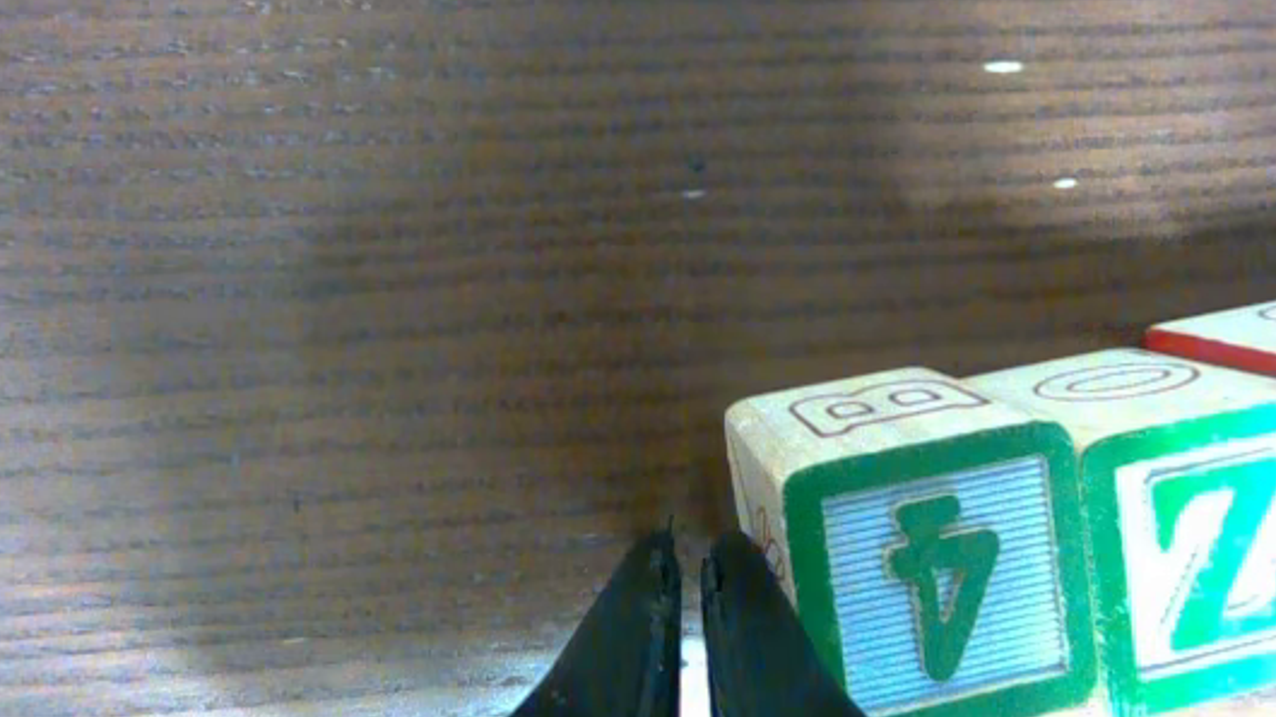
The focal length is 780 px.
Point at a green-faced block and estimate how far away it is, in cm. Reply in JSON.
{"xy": [906, 477], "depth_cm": 7.7}
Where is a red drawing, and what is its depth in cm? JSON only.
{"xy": [836, 412], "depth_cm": 9.0}
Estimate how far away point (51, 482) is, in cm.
9.1
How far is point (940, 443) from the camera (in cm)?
7.7
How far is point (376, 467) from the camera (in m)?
0.10
